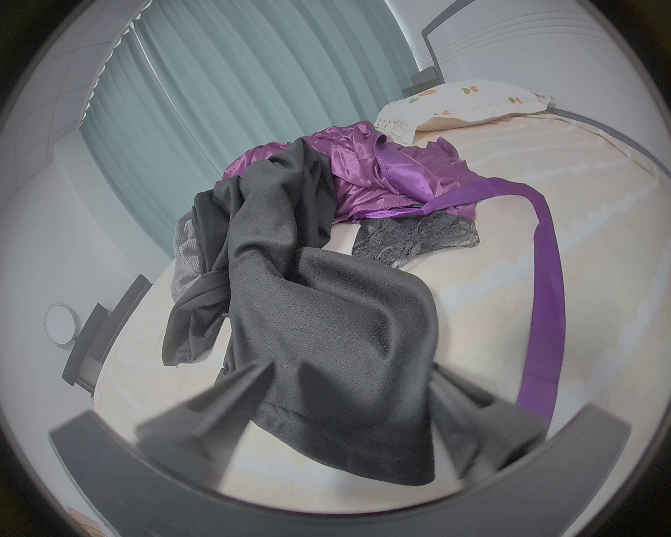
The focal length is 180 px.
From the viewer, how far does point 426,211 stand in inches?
5.37

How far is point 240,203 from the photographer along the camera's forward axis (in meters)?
0.165

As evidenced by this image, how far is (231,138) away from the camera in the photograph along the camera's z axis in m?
1.095

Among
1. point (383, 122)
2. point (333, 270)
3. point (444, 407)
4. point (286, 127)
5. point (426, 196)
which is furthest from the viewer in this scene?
point (286, 127)

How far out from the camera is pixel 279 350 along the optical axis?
0.322 feet

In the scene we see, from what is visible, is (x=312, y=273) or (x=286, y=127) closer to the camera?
(x=312, y=273)

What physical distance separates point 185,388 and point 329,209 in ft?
0.803

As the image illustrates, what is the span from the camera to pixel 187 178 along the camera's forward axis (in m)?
1.289

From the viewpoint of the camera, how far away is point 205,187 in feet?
4.472

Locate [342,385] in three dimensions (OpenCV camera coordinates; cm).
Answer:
(0.4, 5.7, 8.0)

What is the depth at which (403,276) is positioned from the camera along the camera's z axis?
0.318 ft

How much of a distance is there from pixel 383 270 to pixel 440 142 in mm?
251

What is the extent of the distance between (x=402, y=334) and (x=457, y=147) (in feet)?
1.038

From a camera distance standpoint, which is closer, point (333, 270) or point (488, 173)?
point (333, 270)

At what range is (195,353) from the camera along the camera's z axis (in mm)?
151

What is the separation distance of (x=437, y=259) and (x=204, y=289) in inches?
8.54

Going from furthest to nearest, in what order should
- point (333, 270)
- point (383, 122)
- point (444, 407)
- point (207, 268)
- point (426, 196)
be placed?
point (383, 122)
point (207, 268)
point (426, 196)
point (333, 270)
point (444, 407)

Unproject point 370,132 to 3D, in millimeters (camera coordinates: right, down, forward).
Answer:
(42, -158, 177)

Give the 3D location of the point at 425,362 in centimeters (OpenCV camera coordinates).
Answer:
(4.1, 4.2, 7.1)

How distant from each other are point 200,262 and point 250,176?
0.383ft

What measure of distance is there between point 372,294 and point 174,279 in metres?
0.309

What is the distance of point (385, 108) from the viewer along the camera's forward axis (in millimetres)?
617

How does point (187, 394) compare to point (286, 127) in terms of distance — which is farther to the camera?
point (286, 127)
